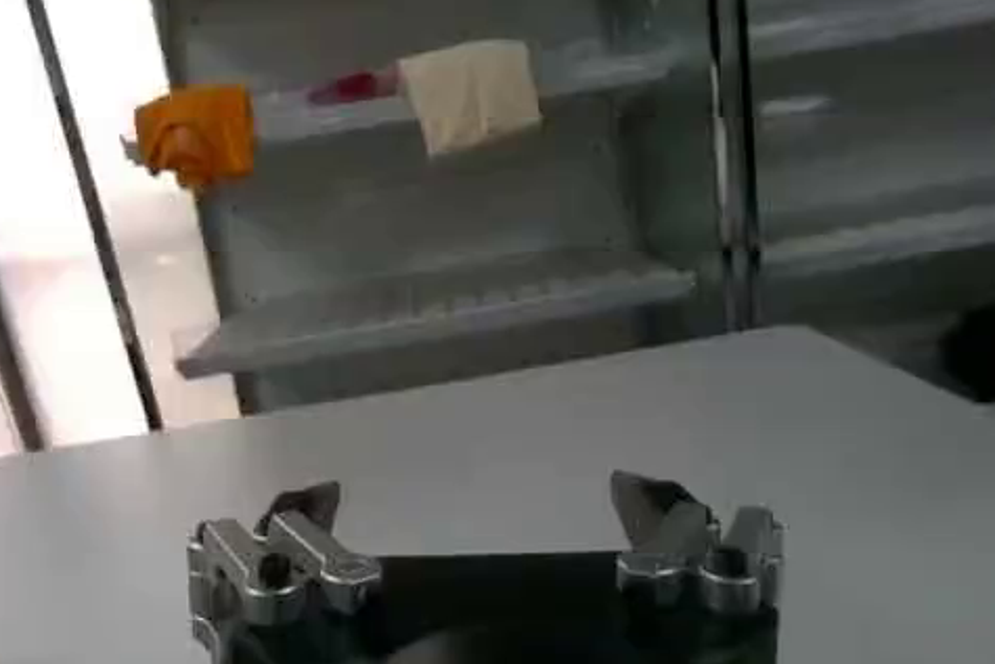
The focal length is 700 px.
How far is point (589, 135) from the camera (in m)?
1.477
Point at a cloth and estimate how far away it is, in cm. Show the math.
Position in the image: (470, 91)
Opposite edges: (414, 108), (532, 81)
Apparent size = sqrt((532 - 414)^2 + (108 - 81)^2) = 121 px
Physical size: about 19.4 cm
Depth = focal length * physical size / apparent size = 700 * 19.4 / 121 = 112.2 cm
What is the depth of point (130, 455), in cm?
60.5
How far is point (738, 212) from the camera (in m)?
1.062
